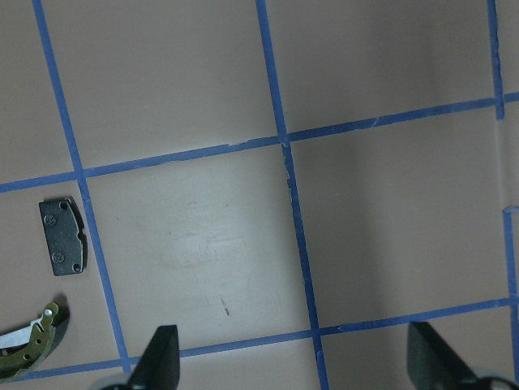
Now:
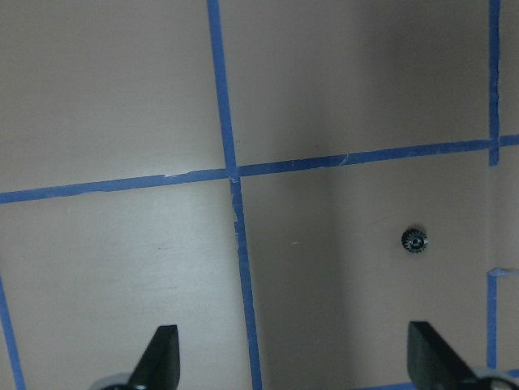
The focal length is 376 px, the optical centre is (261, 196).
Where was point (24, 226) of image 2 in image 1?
[118, 193]
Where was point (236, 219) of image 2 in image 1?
[288, 177]
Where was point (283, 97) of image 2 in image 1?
[322, 74]
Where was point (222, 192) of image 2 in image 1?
[276, 156]
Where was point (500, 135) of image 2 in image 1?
[504, 93]
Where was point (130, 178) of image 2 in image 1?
[201, 148]
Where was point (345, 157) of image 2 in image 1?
[375, 119]
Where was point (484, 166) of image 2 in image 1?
[492, 120]
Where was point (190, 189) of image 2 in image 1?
[250, 155]
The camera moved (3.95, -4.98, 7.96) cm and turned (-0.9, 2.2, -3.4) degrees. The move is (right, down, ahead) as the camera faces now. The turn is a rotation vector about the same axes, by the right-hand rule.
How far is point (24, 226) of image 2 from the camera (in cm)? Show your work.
In image 1: (118, 193)
Lens distortion: small
Corrected for the turn = (118, 193) rotated by (0.9, -2.2, 3.4) degrees = (102, 178)
Parallax in x = 102 − 24 = 78 px
Pixels from centre = 102 − 261 = -159 px
Depth = (focal length × move right − pixels from centre × move ahead) / parallax = (376 × 3.95 − (-159) × 7.96) / 78 = (1485.2 − (-1265.64)) / 78 = 2750.84 / 78 = 35.3 cm
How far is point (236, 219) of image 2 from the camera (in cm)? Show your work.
In image 1: (288, 177)
Lens distortion: small
Corrected for the turn = (288, 177) rotated by (0.9, -2.2, 3.4) degrees = (275, 172)
Parallax in y = 172 − 219 = -47 px
Pixels from centre = 172 − 196 = -24 px
Depth = (focal length × move down − pixels from centre × move ahead) / parallax = (376 × (-4.98) − (-24) × 7.96) / (-47) = (-1872.48 − (-191.04)) / (-47) = -1681.44 / (-47) = 35.8 cm
